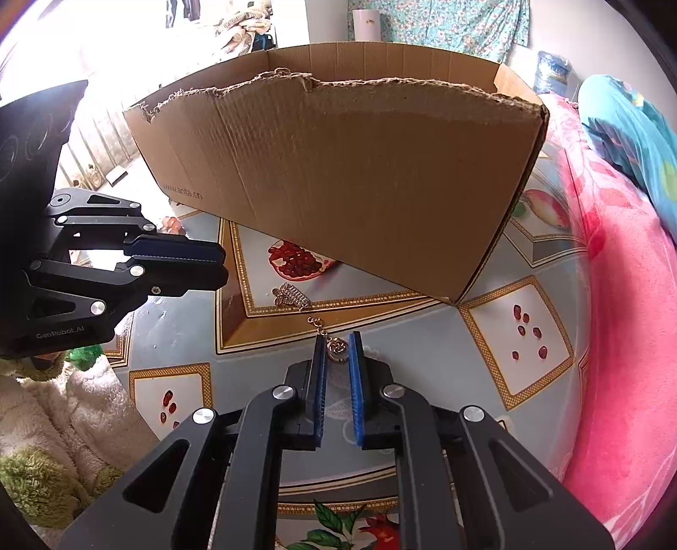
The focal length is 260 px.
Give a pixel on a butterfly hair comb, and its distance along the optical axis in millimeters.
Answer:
(292, 296), 148 millimeters

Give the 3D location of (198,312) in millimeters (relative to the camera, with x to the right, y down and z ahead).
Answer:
(-86, 20, 147)

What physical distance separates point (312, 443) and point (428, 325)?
90 mm

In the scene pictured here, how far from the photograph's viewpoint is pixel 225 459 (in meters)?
0.063

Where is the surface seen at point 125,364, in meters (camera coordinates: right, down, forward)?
(-0.141, 0.057, 0.126)

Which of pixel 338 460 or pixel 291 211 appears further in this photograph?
pixel 291 211

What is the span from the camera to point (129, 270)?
0.092 m

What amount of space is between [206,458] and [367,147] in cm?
11.4

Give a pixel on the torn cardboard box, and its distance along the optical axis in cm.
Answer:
(359, 178), 10.1 cm

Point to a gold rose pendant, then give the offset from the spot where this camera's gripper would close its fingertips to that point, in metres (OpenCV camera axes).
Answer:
(337, 349), offset (0.000, -0.001, -0.001)

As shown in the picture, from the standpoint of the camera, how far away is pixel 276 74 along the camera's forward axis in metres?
0.075

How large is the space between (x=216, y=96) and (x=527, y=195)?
0.260m

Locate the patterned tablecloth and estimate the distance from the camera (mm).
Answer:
(422, 351), 123 mm

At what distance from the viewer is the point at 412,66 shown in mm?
189

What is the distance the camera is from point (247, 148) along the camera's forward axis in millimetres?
116

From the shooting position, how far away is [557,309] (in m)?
0.123

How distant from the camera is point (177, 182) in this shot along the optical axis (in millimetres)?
184

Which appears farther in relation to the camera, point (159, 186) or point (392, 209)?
point (159, 186)

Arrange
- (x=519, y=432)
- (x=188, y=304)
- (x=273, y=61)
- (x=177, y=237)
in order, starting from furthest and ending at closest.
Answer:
1. (x=273, y=61)
2. (x=188, y=304)
3. (x=177, y=237)
4. (x=519, y=432)

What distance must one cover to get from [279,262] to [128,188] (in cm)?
29.3

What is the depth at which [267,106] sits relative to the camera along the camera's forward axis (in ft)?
0.292
